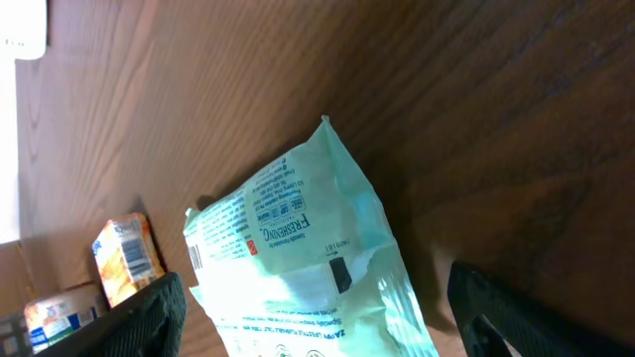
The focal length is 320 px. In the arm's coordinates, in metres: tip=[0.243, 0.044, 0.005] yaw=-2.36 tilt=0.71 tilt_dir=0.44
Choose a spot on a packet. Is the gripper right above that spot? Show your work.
Packet: at (299, 248)
Going straight down, the gripper lands at: (322, 289)
Offset right in the picture ≈ -0.010 m
Offset up in the picture ≈ 0.011 m
Picture right, in the arm's axes = (cos(yaw), sin(yaw)) = (cos(-2.36), sin(-2.36)) = (-0.710, -0.704)
Picture up, in the arm's axes = (-sin(yaw), cos(yaw)) = (0.704, -0.710)
Move = offset right × picture right + offset up × picture up = -0.010 × (-0.710, -0.704) + 0.011 × (0.704, -0.710) = (0.015, -0.001) m
Target = tip + move = (0.243, 0.044) + (0.015, -0.001) = (0.258, 0.043) m
Length of the move = √(0.015² + (-0.001)²) = 0.015 m
Lined up (within 0.02 m)? 0.015 < 0.02, so yes
